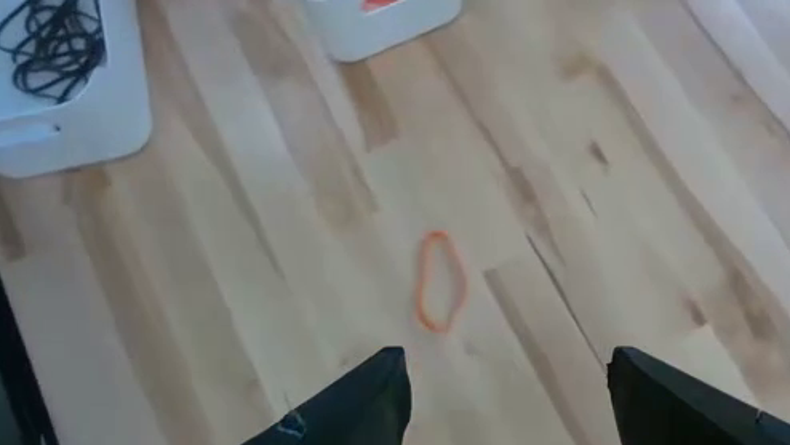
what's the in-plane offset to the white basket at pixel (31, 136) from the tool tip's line 31.1 cm to the left, 2.8 cm up
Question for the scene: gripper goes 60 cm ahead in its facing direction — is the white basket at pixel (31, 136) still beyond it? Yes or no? No
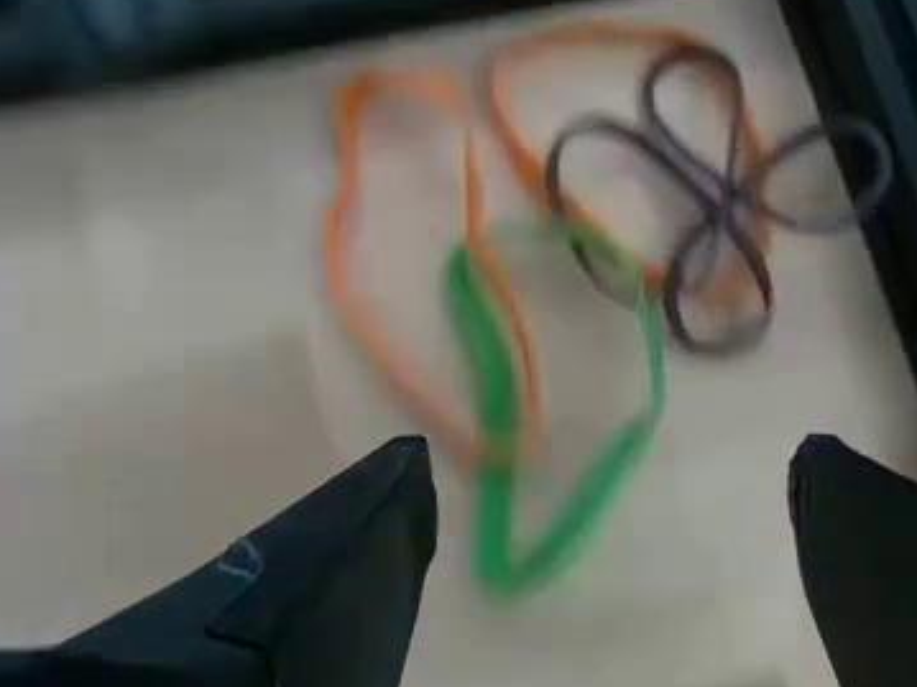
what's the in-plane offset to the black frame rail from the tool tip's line 8.3 cm to the left, 6.0 cm up
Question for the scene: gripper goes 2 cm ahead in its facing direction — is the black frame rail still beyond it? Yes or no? Yes
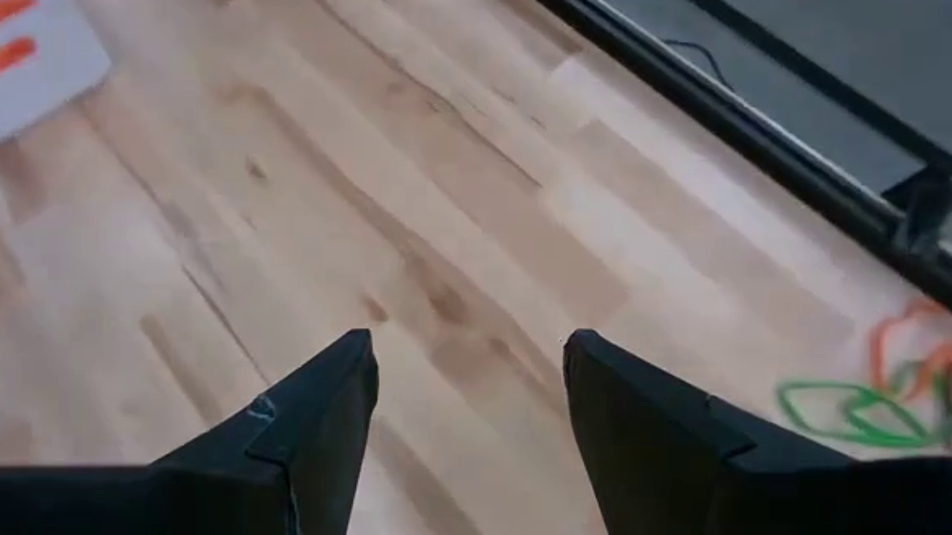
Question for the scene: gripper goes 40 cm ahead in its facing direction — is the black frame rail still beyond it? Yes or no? No
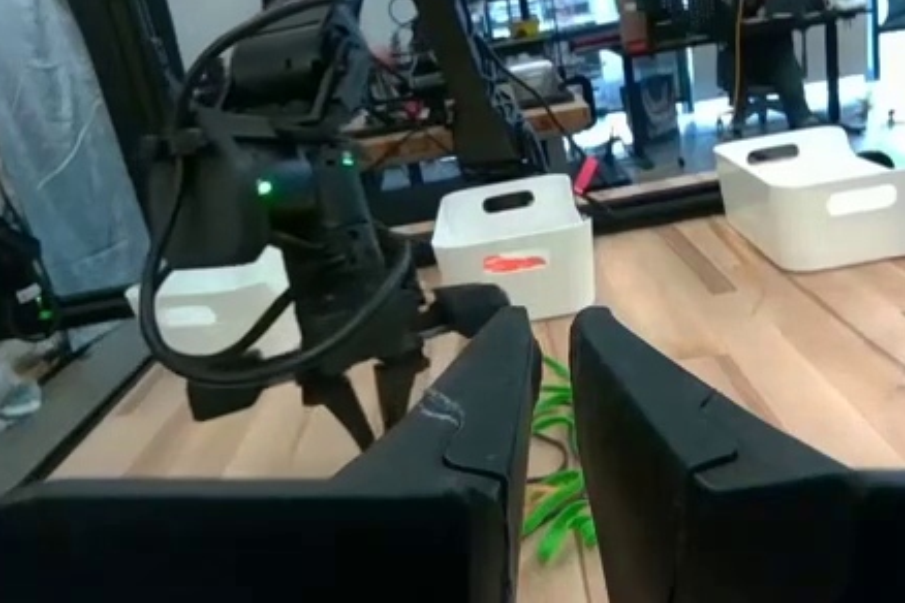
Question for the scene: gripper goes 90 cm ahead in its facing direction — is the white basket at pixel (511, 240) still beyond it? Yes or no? No
